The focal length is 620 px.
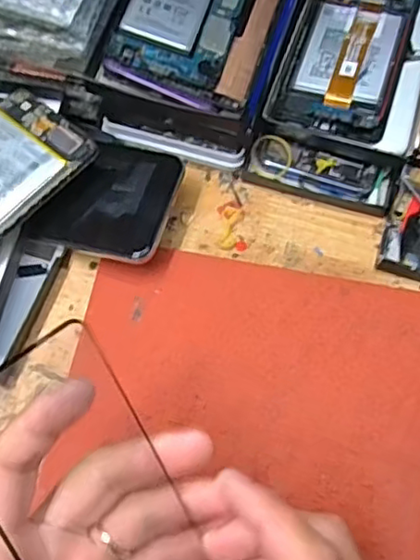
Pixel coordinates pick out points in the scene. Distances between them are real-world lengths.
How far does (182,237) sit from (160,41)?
0.391ft

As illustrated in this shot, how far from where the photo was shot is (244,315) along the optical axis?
36.9cm

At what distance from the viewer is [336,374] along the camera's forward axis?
354 mm

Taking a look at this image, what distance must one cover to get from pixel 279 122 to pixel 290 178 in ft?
0.12

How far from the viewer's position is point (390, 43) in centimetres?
40.7

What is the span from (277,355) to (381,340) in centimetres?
6.2

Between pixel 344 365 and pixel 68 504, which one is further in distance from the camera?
pixel 344 365

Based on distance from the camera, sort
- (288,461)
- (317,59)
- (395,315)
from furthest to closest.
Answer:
(317,59), (395,315), (288,461)

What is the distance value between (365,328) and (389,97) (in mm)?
155

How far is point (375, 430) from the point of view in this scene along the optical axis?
34.1 centimetres

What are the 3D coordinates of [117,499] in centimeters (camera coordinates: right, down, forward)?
(-3.9, 9.2, 26.2)

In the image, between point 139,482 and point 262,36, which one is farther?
point 262,36

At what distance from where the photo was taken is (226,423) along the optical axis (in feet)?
1.12

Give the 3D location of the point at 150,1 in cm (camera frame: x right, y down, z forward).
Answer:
(-3.6, -16.9, 37.3)

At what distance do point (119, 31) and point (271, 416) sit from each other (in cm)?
24.0

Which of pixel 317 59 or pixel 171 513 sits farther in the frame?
pixel 317 59

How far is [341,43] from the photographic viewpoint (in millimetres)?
414

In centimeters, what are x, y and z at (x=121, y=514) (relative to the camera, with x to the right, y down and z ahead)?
(-3.7, 9.9, 26.5)

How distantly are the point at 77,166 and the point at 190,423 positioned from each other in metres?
0.16

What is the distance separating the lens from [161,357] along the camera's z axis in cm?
35.7

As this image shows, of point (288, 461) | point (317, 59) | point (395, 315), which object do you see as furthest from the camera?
point (317, 59)

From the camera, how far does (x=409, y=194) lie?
394 mm

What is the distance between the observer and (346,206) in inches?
15.93
